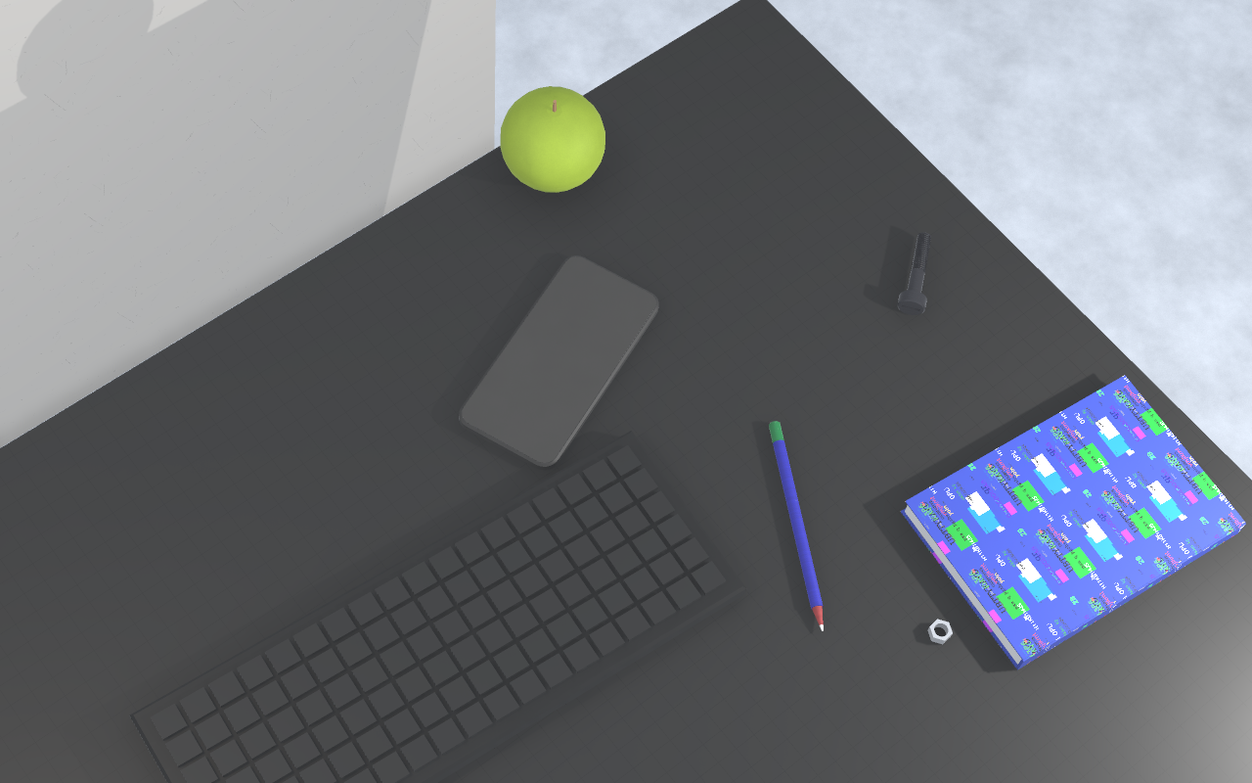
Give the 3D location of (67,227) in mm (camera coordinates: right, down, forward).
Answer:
(-490, -144, 1686)

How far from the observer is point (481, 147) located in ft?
6.774

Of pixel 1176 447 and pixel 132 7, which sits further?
pixel 132 7

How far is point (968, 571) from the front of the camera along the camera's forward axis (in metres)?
1.209

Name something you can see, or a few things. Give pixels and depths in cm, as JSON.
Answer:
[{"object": "phone", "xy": [558, 362], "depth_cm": 126.9}, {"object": "nut", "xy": [944, 626], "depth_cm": 120.4}]

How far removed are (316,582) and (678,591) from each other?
225 mm

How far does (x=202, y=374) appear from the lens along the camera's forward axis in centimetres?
125.7

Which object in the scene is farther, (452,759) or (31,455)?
(31,455)

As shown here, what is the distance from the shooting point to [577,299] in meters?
1.292

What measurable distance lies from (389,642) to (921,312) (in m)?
0.427

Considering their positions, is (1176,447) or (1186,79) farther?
(1186,79)

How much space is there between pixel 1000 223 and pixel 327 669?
1155 mm

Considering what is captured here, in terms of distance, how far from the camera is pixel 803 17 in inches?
86.54

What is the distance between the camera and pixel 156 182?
67.79 inches

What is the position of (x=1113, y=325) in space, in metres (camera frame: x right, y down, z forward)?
(0.516, -0.070, 2.031)

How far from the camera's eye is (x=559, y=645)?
3.830 feet

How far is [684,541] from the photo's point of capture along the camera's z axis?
3.964 ft

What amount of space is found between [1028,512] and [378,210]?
982 mm
